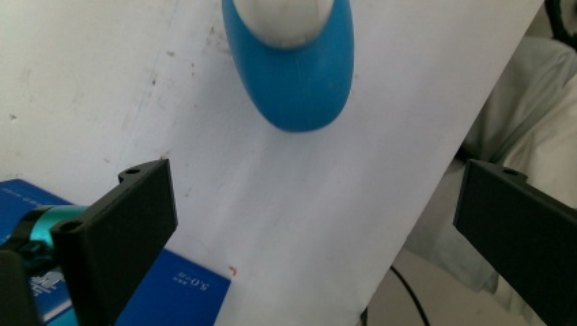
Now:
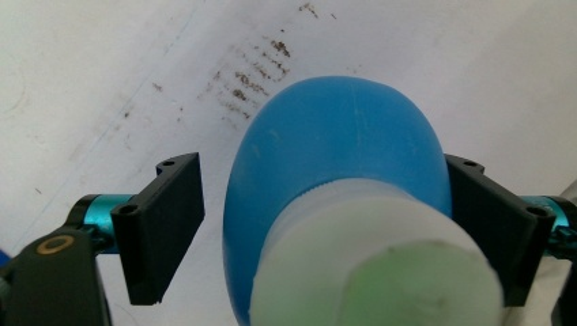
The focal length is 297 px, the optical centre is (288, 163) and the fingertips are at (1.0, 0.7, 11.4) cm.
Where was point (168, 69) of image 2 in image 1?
[174, 38]
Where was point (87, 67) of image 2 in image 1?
[116, 54]
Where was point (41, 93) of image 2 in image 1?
[89, 84]
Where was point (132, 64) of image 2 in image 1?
[147, 42]
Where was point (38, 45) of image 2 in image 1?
[78, 49]
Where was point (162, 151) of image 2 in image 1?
[187, 102]
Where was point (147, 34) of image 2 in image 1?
[152, 15]
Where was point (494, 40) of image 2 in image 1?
out of view
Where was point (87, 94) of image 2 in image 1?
[122, 75]
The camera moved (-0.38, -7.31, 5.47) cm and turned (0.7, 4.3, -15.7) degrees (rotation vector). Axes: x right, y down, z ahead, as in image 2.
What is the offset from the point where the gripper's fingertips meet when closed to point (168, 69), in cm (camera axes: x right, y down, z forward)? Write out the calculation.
In image 1: (174, 38)
Lens distortion: small
Without the rotation = (174, 38) rotated by (-0.7, -4.3, 15.7) degrees = (188, 9)
Shift in y = 9 - 69 = -60 px
Pixels from centre = 9 - 163 = -154 px
Depth = (focal length · move down - pixels from centre · move ahead) / shift = (297 · (-7.31) - (-154) · 5.47) / (-60) = (-2171.07 - (-842.38)) / (-60) = -1328.69 / (-60) = 22.1 cm
Right of the camera = (x - centre x) · depth / focal length = (168 - 288) · 22.1 / 297 = -8.9 cm
Down from the camera = (y - centre y) · depth / focal length = (69 - 163) · 22.1 / 297 = -7.0 cm
From the fingertips = (right, down, depth) - fingertips = (-8.9, -7.0, 22.1) - (1.0, 0.7, 11.4) = (-9.9, -7.7, 10.7) cm
Between the fingers? no
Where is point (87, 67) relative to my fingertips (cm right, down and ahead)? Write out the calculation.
In image 1: (116, 54)
Lens distortion: small
Without the rotation = (116, 54) rotated by (-0.7, -4.3, 15.7) degrees = (124, 6)
Shift in y = 6 - 67 = -61 px
Pixels from centre = 6 - 163 = -157 px
Depth = (focal length · move down - pixels from centre · move ahead) / shift = (297 · (-7.31) - (-157) · 5.47) / (-61) = (-2171.07 - (-858.79)) / (-61) = -1312.28 / (-61) = 21.5 cm
Right of the camera ≈ -14.7 cm
Down from the camera ≈ -7.1 cm
From the fingertips = (right, down, depth) - fingertips = (-14.7, -7.1, 21.5) - (1.0, 0.7, 11.4) = (-15.7, -7.8, 10.1) cm
Between the fingers? no
